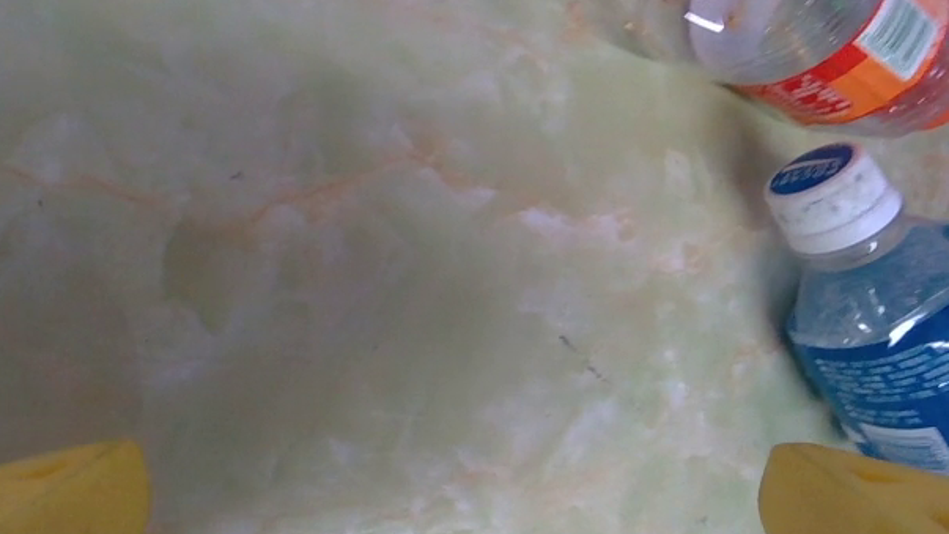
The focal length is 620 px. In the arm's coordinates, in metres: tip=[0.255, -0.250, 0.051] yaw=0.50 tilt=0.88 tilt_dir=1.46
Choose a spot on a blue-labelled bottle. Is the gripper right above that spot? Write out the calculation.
Blue-labelled bottle: pixel (871, 314)
Where the gripper would land: (352, 413)
Gap right in the image ≈ 0.144 m
Gap up in the image ≈ 0.024 m
Image right, in the arm's axes = (cos(yaw), sin(yaw)) = (cos(0.50), sin(0.50)) = (0.878, 0.479)
Image up, in the arm's axes = (-sin(yaw), cos(yaw)) = (-0.479, 0.878)
Move = gap right × image right + gap up × image up = 0.144 × (0.878, 0.479) + 0.024 × (-0.479, 0.878) = (0.115, 0.090) m
Goal = tip + move = (0.255, -0.250) + (0.115, 0.090) = (0.370, -0.160) m
Length of the move = √(0.115² + 0.090²) = 0.146 m
Lined up (within 0.02 m)? 0.146 ≥ 0.02, so no
